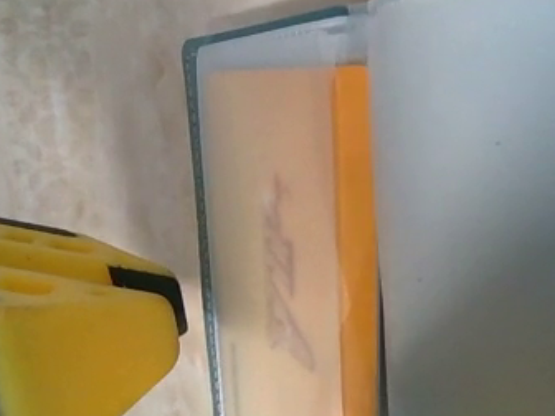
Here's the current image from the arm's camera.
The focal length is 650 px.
Quick one: depth of point (109, 121), in centimetres? Answer in JSON.
Answer: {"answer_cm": 23.2}
Does the gap between the lens and point (336, 281) exceed 7 centimetres? Answer in JSON.
Answer: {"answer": true}
how far away is point (166, 53) from the camera in this shot
Report lengths in centimetres. Answer in JSON.
Answer: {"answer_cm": 18.1}
Estimate the distance between the camera and point (22, 400). Report lengths in centimetres. Answer in JSON.
Answer: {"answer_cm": 11.1}
